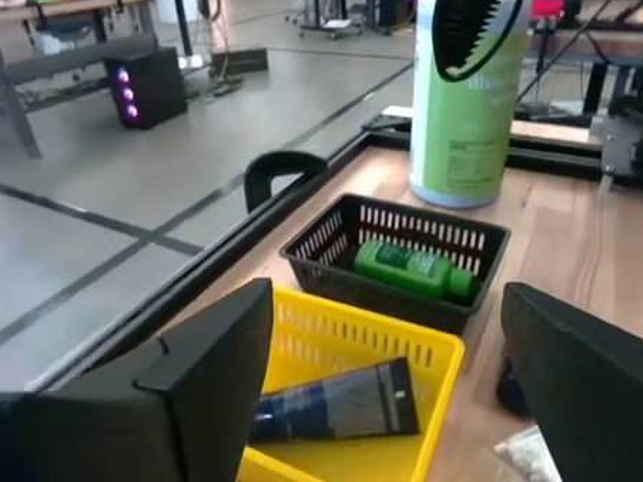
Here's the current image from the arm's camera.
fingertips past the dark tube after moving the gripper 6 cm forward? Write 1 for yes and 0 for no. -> 0
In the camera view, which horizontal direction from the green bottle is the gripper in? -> Left
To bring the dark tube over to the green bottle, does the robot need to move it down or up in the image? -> Up
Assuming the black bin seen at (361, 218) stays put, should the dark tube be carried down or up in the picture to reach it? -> Up
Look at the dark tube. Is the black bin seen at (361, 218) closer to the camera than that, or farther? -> Farther
